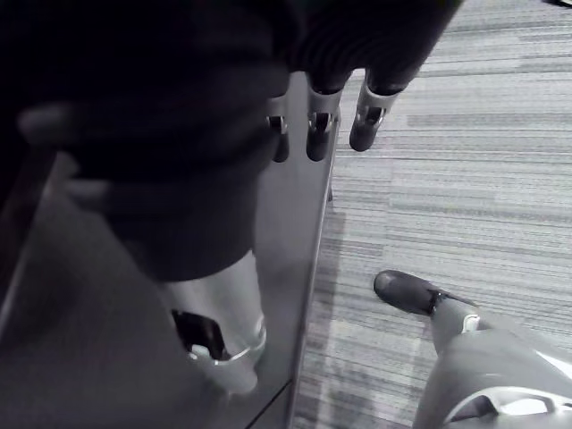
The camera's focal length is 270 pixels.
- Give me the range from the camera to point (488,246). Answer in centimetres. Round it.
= 53
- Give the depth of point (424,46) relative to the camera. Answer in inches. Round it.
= 3
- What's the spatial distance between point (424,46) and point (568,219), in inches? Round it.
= 27
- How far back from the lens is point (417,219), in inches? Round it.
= 23
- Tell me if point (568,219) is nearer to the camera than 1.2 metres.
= yep
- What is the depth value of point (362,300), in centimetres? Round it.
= 57
